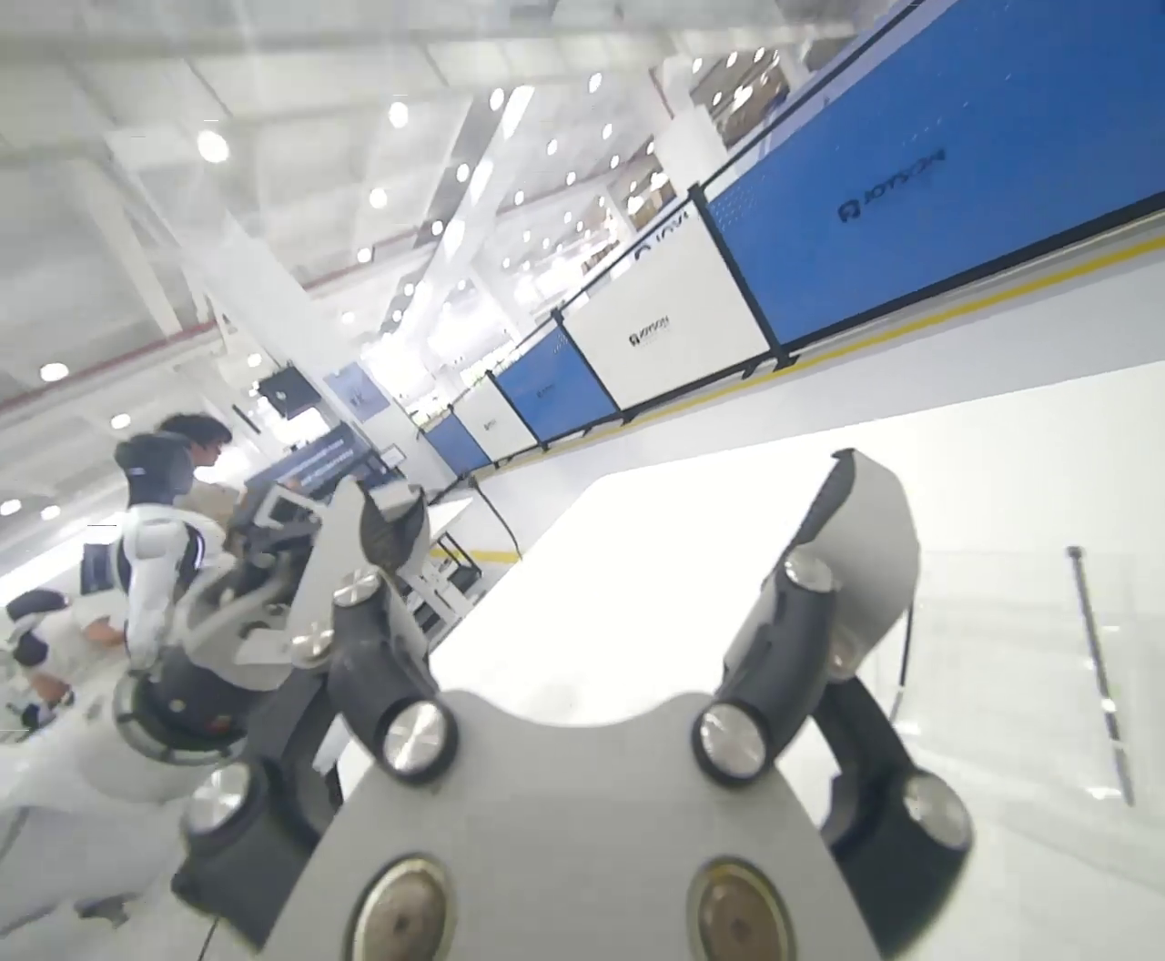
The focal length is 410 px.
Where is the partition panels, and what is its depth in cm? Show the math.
Location: (911, 184)
Edge pixels: (911, 38), (999, 270)
Size in pixels = √((999 - 911)² + (270 - 38)²) = 248 px
Physical size ≈ 88.2 cm
Distance = focal length · physical size / size in pixels = 410 · 88.2 / 248 = 145.8 cm
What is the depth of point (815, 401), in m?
1.84
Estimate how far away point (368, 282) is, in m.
4.67
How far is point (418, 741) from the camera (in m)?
0.06
